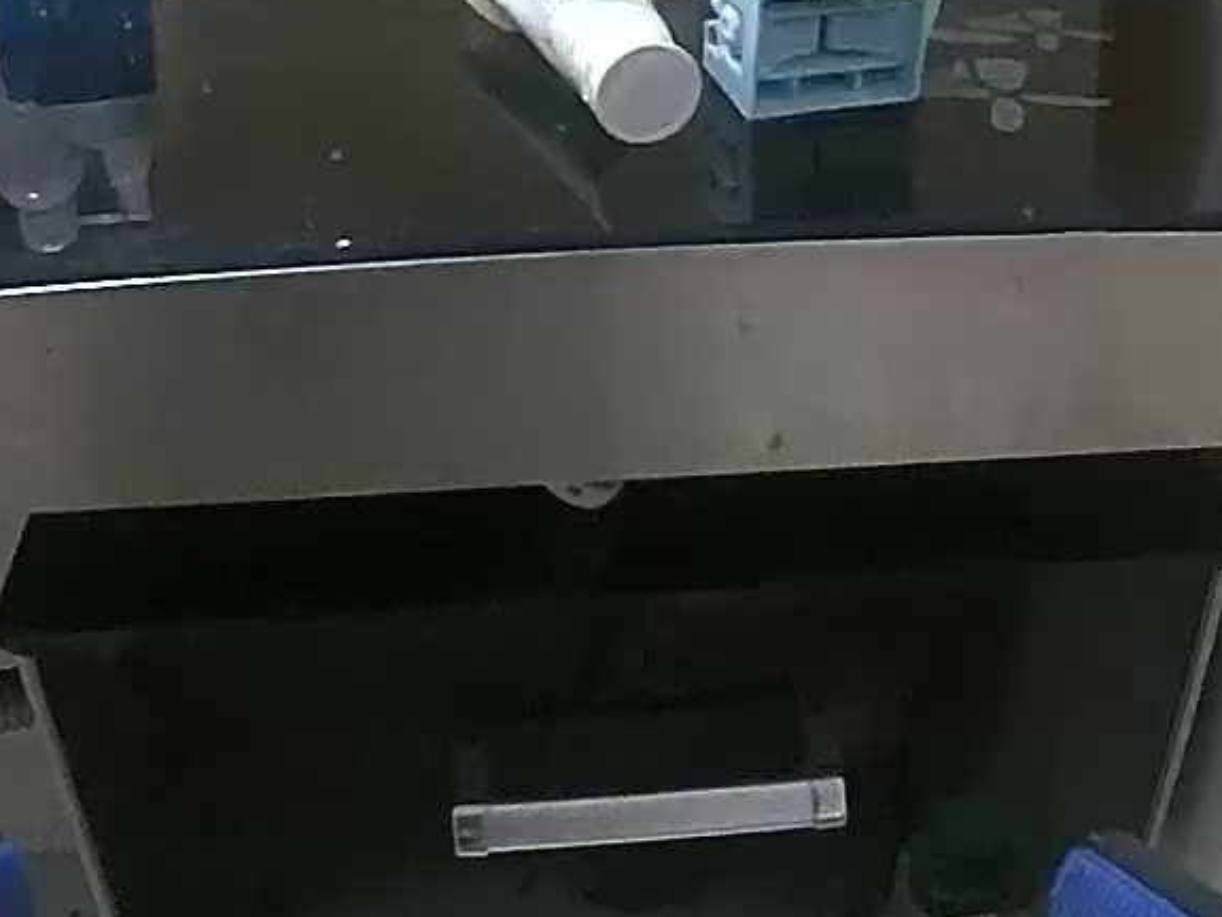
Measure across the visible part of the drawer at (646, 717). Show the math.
True span ≈ 45.5 cm
Edge pixels: (58, 750), (1194, 687)
Span in pixels = √((1194 − 58)² + (750 − 687)²) = 1138 px
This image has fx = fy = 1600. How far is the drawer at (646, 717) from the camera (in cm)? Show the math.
Depth = focal length × true span / span in pixels = 1600 × 45.5 / 1138 = 64.0 cm
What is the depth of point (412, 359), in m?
0.450
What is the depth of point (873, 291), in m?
0.444
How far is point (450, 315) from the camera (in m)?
0.444
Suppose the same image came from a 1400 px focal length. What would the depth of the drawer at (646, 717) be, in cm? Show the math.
Depth = focal length × true span / span in pixels = 1400 × 45.5 / 1138 = 56.0 cm
